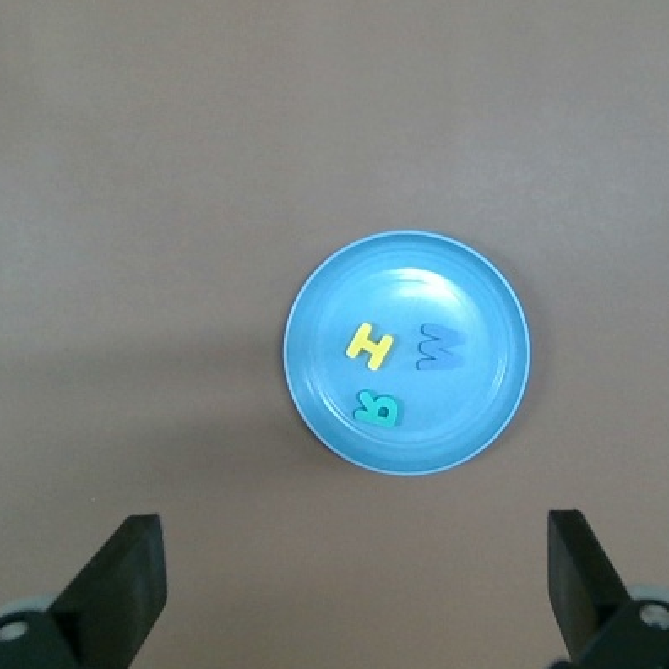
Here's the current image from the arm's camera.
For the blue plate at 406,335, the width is 19.7 centimeters.
